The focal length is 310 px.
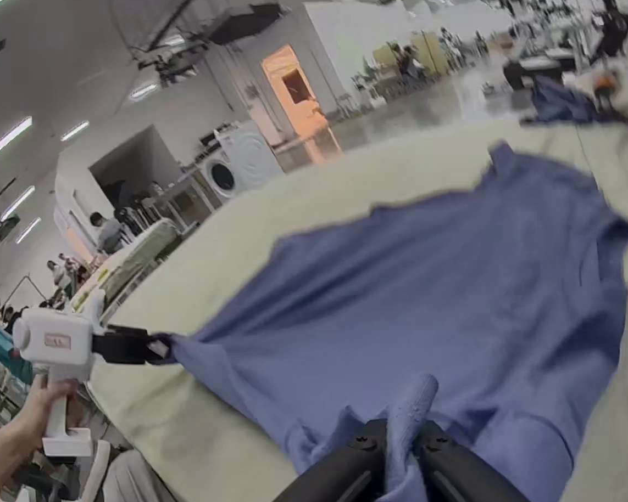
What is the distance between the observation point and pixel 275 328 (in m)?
0.428

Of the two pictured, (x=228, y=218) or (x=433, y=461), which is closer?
(x=433, y=461)

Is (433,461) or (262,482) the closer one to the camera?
(433,461)

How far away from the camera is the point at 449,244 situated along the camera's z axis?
387 mm

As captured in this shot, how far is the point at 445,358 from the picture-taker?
237 mm

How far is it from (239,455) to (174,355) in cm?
19.4

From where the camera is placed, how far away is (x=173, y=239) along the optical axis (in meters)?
2.139

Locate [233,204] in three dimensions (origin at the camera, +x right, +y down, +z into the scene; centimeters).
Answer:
(-40.0, -23.2, 153.1)

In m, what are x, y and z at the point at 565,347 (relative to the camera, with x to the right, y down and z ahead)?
(0.188, 0.070, 0.174)

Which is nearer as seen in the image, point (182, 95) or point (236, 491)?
point (236, 491)

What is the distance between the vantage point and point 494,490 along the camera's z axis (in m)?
0.050

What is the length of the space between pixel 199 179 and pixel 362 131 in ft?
7.714

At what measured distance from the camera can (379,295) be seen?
1.228ft

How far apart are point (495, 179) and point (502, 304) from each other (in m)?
0.300

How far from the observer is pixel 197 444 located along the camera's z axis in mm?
332

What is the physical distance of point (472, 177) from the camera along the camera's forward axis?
0.537 m

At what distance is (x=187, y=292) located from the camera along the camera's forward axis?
31.98 inches

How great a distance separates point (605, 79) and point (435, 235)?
693 mm

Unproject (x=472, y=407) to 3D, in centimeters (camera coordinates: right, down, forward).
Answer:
(10.7, 10.9, 17.7)

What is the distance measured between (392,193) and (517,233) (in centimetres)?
33.8

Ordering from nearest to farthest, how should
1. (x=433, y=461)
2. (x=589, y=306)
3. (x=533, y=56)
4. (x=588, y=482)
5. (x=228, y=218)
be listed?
1. (x=433, y=461)
2. (x=588, y=482)
3. (x=589, y=306)
4. (x=228, y=218)
5. (x=533, y=56)

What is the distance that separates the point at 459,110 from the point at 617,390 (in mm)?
3820

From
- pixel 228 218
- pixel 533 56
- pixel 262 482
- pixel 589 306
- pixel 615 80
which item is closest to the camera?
pixel 589 306
